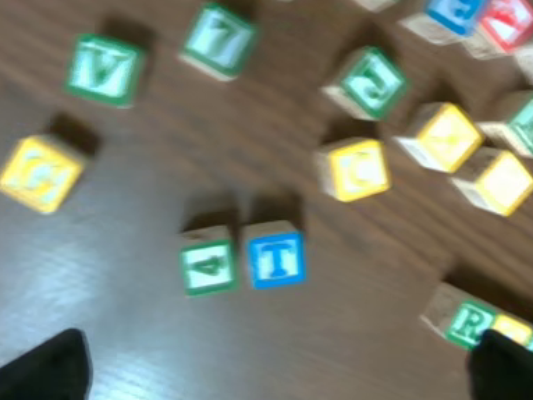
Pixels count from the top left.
Q1. Suppose the yellow-edged wooden cube @ (493, 180) leans over sideways onto the yellow cube @ (39, 174). Which side of the yellow-edged wooden cube @ (493, 180) should be propped, right or left, camera's view?
A1. Left.

Q2. If the yellow-edged wooden cube @ (493, 180) were nudged slightly to the right in the image, would the gap between it and the yellow cube @ (39, 174) in the photo shrink?
A2. No.

Q3. Suppose a robot must pull the B-sided cube @ (441, 140), not push it, so it lines up with the image centre. Which side of the B-sided cube @ (441, 140) should the gripper hold, right or left?
A3. Left.

